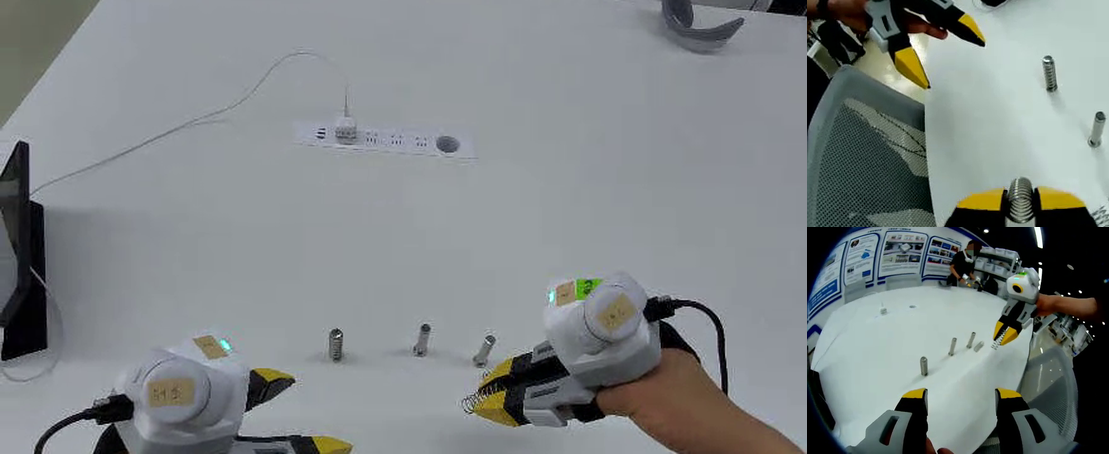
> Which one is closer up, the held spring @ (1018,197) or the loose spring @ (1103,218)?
The held spring
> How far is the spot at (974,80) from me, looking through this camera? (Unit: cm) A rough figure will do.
34 cm
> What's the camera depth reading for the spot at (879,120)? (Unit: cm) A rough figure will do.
32 cm
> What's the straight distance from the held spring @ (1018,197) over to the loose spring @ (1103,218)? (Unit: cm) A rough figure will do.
13 cm
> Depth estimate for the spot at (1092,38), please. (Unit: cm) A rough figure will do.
27 cm
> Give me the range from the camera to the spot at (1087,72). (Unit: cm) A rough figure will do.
24 cm
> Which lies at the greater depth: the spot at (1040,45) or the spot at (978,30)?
The spot at (1040,45)
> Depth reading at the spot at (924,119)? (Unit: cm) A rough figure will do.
36 cm
